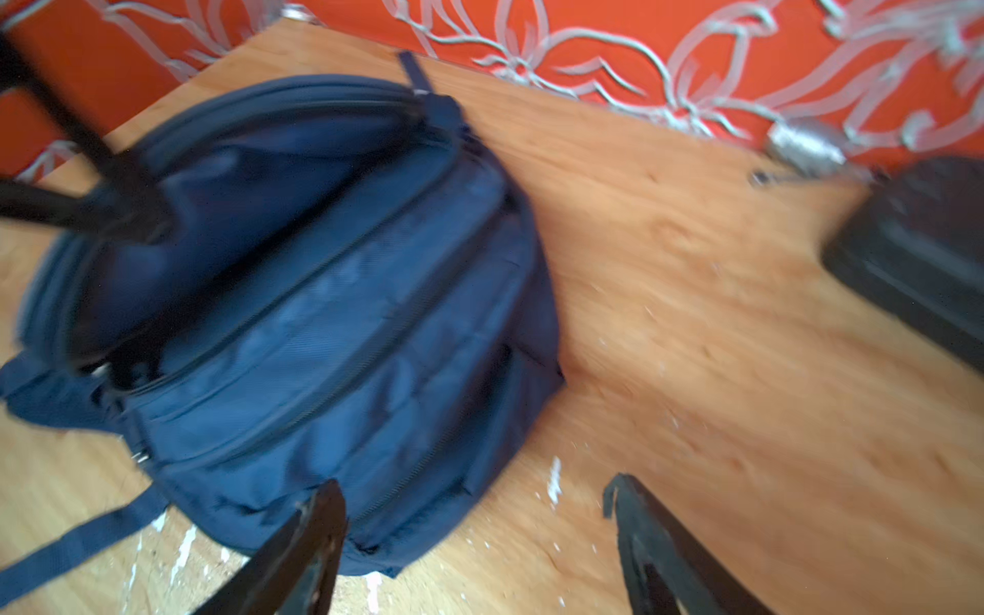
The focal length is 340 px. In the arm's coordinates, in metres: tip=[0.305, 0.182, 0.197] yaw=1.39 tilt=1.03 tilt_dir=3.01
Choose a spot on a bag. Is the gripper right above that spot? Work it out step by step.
Bag: at (320, 293)
Spot straight below the gripper: (498, 513)
Error right in the image ≈ -0.097 m
Error up in the image ≈ 0.102 m
Image right, in the arm's axes = (cos(yaw), sin(yaw)) = (cos(1.39), sin(1.39)) = (0.180, 0.984)
Image up, in the arm's axes = (-sin(yaw), cos(yaw)) = (-0.984, 0.180)
Move = error right * image right + error up * image up = -0.097 * (0.180, 0.984) + 0.102 * (-0.984, 0.180) = (-0.118, -0.077) m
Goal = tip + move = (0.305, 0.182) + (-0.118, -0.077) = (0.187, 0.105) m
Length of the move = sqrt((-0.118)^2 + (-0.077)^2) = 0.141 m
Lined up (within 0.02 m)? 0.141 >= 0.02, so no
